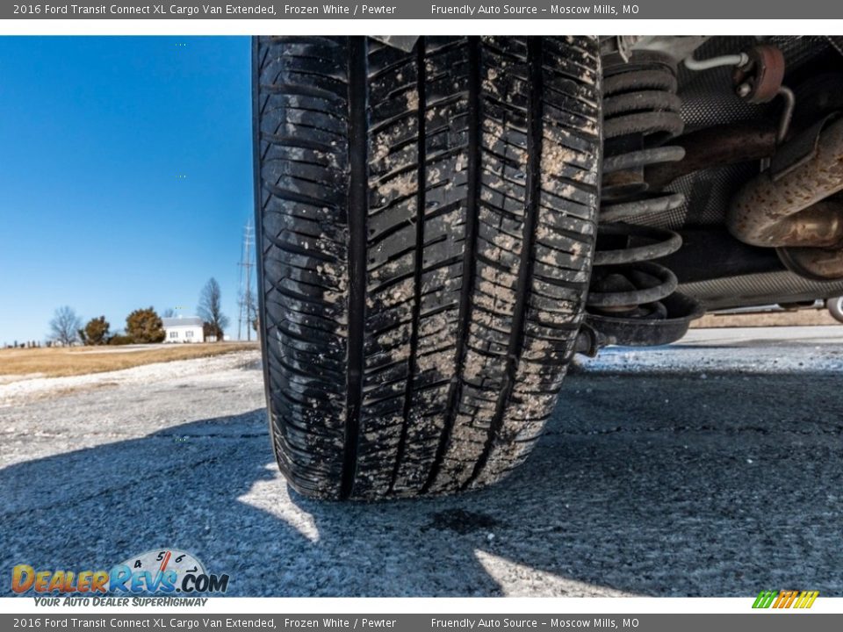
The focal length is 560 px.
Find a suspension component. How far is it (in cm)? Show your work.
Location: (630, 206)
Endpoints: (632, 343), (640, 51)
Size in the image = √((640 − 632)² + (343 − 51)²) = 292 px
True size ≈ 28.1 cm
Depth = focal length × true size ÷ size in the image = 560 × 28.1 ÷ 292 = 53.9 cm
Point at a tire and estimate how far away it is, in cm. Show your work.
Location: (425, 262)
Endpoints: (383, 497), (450, 40)
Size in the image = √((450 − 383)² + (497 − 40)²) = 462 px
True size ≈ 32.0 cm
Depth = focal length × true size ÷ size in the image = 560 × 32.0 ÷ 462 = 38.8 cm
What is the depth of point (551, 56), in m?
0.382
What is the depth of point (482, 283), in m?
0.393
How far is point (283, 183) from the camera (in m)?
0.378
